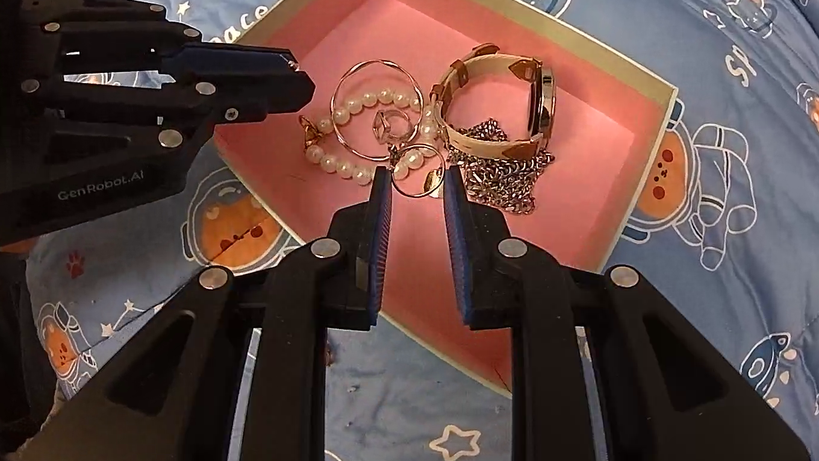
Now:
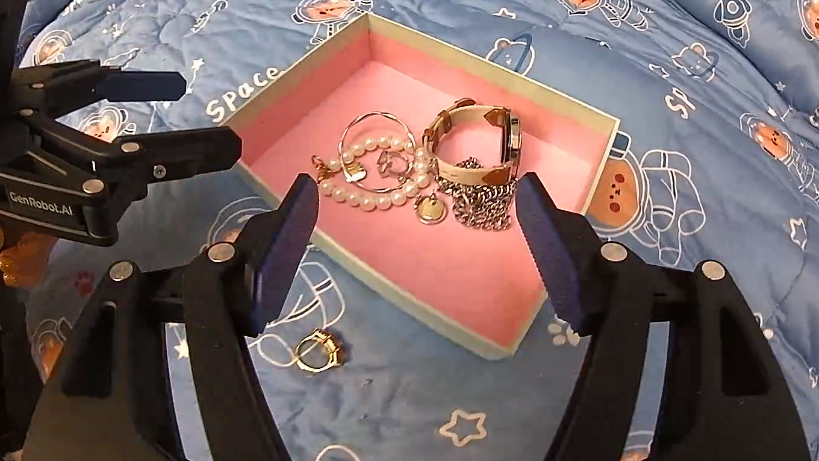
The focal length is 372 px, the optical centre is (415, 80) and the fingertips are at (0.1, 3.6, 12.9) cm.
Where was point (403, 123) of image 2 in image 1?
[409, 74]
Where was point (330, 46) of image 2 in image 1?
out of view
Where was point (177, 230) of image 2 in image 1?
[159, 207]
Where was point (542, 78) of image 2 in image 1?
[582, 23]
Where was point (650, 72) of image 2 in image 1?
[705, 21]
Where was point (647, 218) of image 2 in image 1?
[693, 209]
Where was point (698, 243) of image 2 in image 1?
[745, 246]
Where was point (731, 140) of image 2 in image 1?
[790, 118]
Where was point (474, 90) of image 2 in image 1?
[498, 32]
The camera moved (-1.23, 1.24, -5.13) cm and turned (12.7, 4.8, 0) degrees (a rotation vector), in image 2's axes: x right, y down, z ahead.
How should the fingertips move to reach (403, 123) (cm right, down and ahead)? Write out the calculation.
Match in image 1: (409, 74)
Lens distortion: small
Corrected for the turn = (409, 74) rotated by (-12.7, -4.8, 0) degrees = (377, 158)
Parallax in y = 158 - 123 = 35 px
Pixels from centre = 158 - 80 = 78 px
Depth = (focal length × move down - pixels from centre × move ahead) / parallax = (372 × 1.24 - 78 × (-5.13)) / 35 = (461.28 - (-400.14)) / 35 = 861.42 / 35 = 24.6 cm
Right of the camera = (x - centre x) × depth / focal length = (403 - 415) × 24.6 / 372 = -0.8 cm
Down from the camera = (y - centre y) × depth / focal length = (123 - 80) × 24.6 / 372 = 2.8 cm
Offset = (right, down, depth) - fingertips = (-0.8, 2.8, 24.6) - (0.1, 3.6, 12.9) = (-0.9, -0.8, 11.7) cm
If I closed now, would that point be between the fingertips? no
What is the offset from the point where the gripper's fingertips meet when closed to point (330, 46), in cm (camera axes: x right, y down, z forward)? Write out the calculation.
Match in image 1: out of view, so can't triangulate
Estimated depth ≈ 26.3 cm
Right of the camera = (x - centre x) × depth / focal length = (330 - 415) × 26.3 / 372 = -6.0 cm
Down from the camera = (y - centre y) × depth / focal length = (46 - 80) × 26.3 / 372 = -2.4 cm
Offset = (right, down, depth) - fingertips = (-6.0, -2.4, 26.3) - (0.1, 3.6, 12.9) = (-6.1, -6.0, 13.4) cm
If I closed now, would that point be between the fingertips? no
